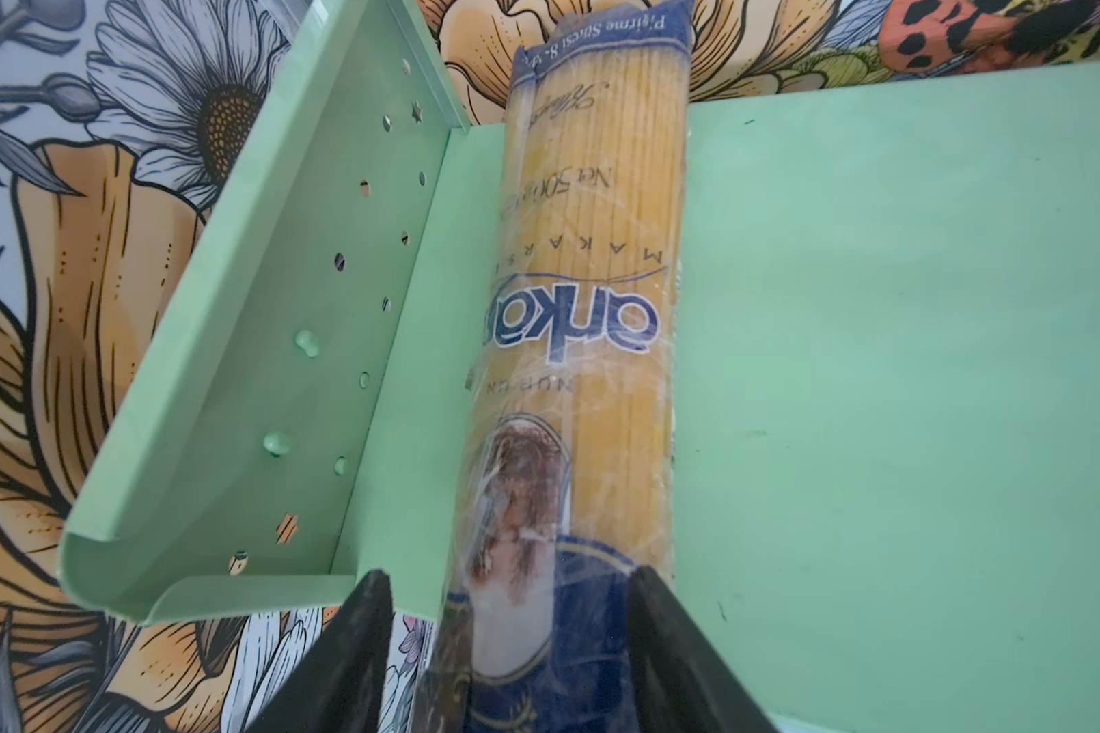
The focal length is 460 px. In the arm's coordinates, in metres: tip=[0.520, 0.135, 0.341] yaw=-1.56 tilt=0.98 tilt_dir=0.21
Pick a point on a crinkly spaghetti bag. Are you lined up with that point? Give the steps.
Crinkly spaghetti bag: at (560, 508)
Going straight down, the gripper lands at: (523, 600)
Gap right in the image ≈ 0.010 m
Gap up in the image ≈ 0.018 m
Image right, in the arm's axes = (cos(yaw), sin(yaw)) = (cos(-1.56), sin(-1.56)) = (0.011, -1.000)
Image up, in the arm's axes = (-sin(yaw), cos(yaw)) = (1.000, 0.011)
Move = gap right × image right + gap up × image up = 0.010 × (0.011, -1.000) + 0.018 × (1.000, 0.011) = (0.018, -0.010) m
Target = tip + move = (0.520, 0.135) + (0.018, -0.010) = (0.538, 0.125) m
Distance to move = √(0.018² + (-0.010)²) = 0.021 m
Lined up (within 0.02 m)? 0.021 ≥ 0.02, so no
